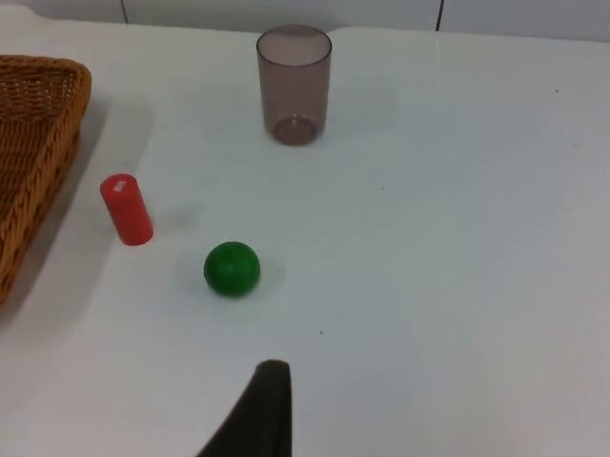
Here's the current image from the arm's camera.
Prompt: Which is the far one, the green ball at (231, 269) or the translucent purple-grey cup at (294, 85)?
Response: translucent purple-grey cup

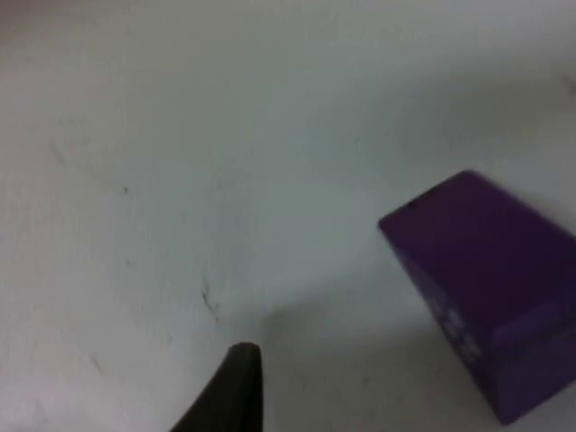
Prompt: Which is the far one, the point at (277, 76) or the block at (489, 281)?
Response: point at (277, 76)

